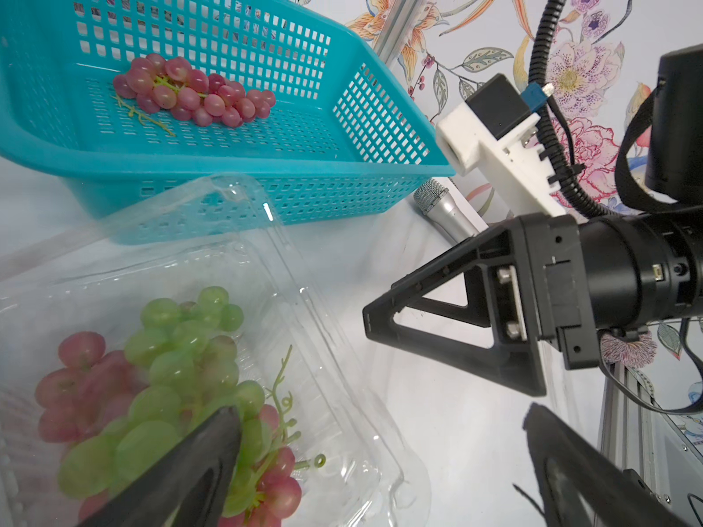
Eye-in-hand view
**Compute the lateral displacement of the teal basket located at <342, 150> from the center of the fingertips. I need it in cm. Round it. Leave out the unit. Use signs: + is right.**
-6

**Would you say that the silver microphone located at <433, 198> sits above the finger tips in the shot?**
yes

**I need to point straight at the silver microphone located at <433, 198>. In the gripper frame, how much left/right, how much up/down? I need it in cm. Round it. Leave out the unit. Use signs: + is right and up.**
(7, -3)

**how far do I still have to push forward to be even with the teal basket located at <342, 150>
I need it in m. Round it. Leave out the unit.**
0.37

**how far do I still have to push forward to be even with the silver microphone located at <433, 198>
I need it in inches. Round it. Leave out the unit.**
14

